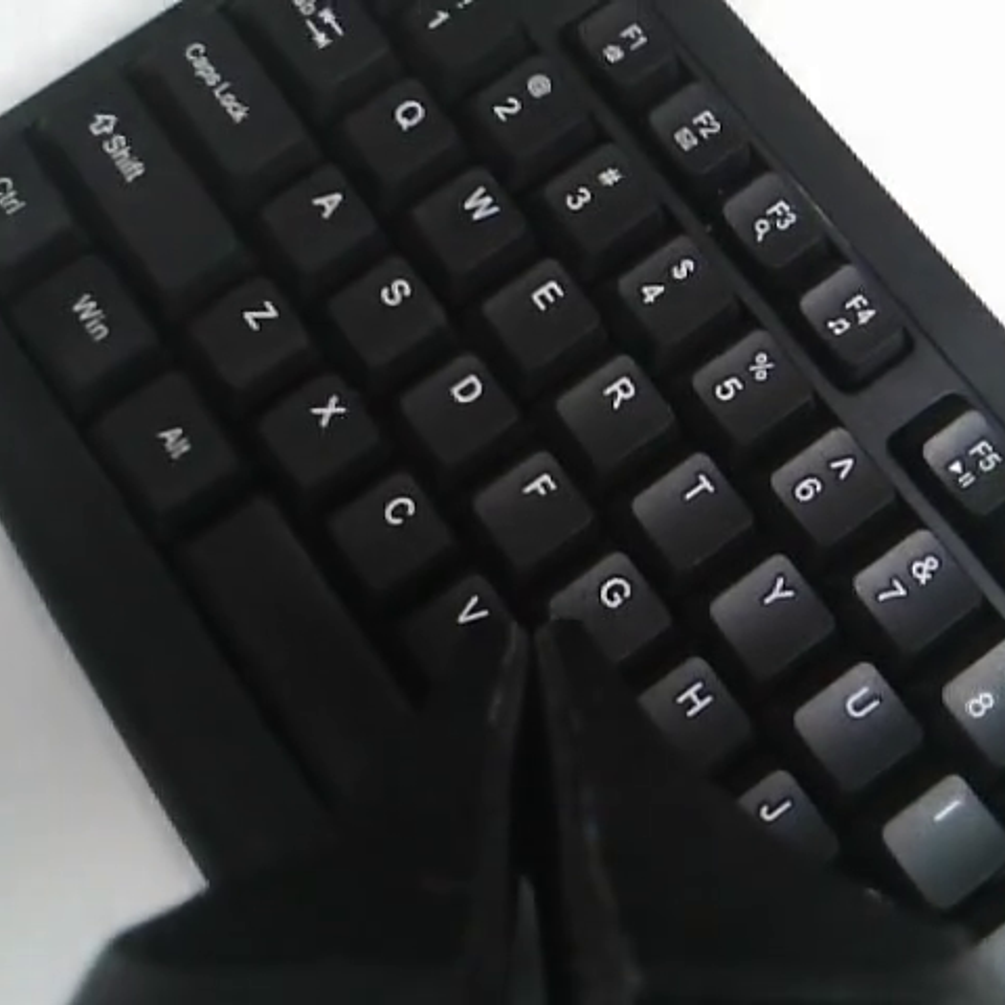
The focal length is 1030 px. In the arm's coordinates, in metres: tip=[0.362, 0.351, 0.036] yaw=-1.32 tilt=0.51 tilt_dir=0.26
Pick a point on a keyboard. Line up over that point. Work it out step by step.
Keyboard: pixel (478, 398)
Spot straight below the gripper: (523, 724)
Gap right in the image ≈ -0.007 m
Gap up in the image ≈ 0.047 m
Image right, in the arm's axes = (cos(yaw), sin(yaw)) = (cos(-1.32), sin(-1.32)) = (0.248, -0.969)
Image up, in the arm's axes = (-sin(yaw), cos(yaw)) = (0.969, 0.248)
Move = gap right · image right + gap up · image up = -0.007 · (0.248, -0.969) + 0.047 · (0.969, 0.248) = (0.044, 0.018) m
Goal = tip + move = (0.362, 0.351) + (0.044, 0.018) = (0.406, 0.369) m
Length of the move = √(0.044² + 0.018²) = 0.048 m
Lined up already (within 0.02 m)? 0.048 ≥ 0.02, so no
